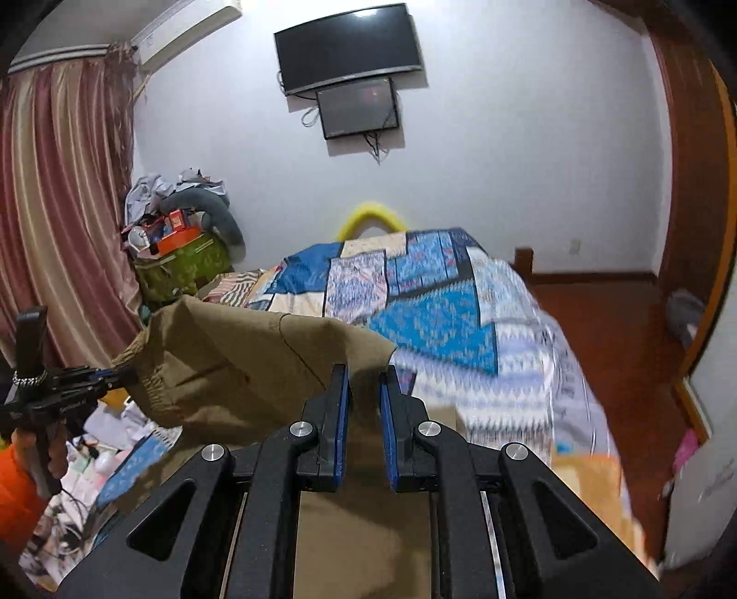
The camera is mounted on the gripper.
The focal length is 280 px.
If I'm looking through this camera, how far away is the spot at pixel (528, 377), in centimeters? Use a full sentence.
The camera is separated from the spot at pixel (528, 377) by 41.2 centimeters.
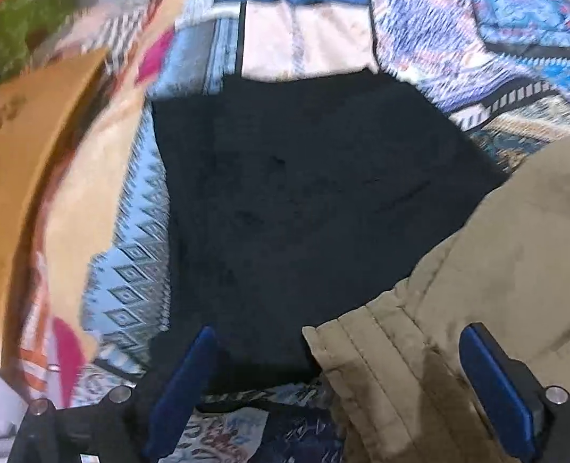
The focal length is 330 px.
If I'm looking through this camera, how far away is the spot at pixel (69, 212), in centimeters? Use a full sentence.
The camera is separated from the spot at pixel (69, 212) by 22.0 centimeters.
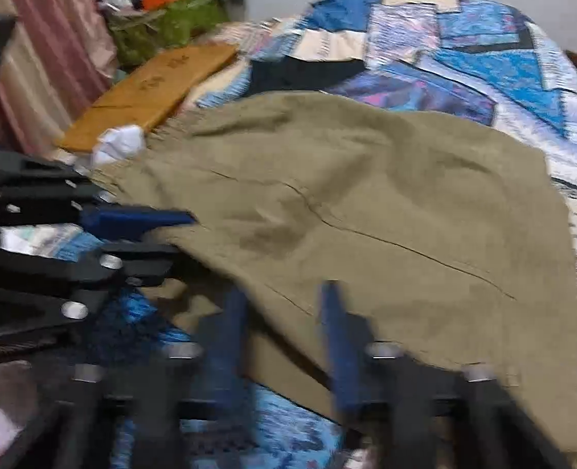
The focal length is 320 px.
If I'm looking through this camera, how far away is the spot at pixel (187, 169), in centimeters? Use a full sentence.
The camera is separated from the spot at pixel (187, 169) by 19.6 centimeters.
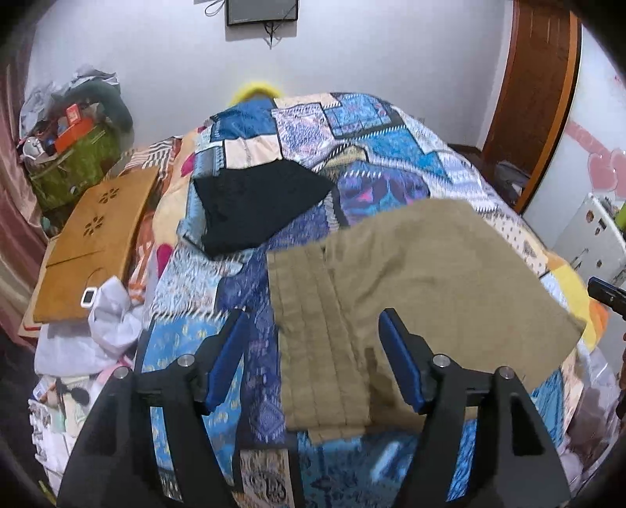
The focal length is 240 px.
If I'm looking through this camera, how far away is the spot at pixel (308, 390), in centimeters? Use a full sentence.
The camera is separated from the spot at pixel (308, 390) by 12.3 centimeters.
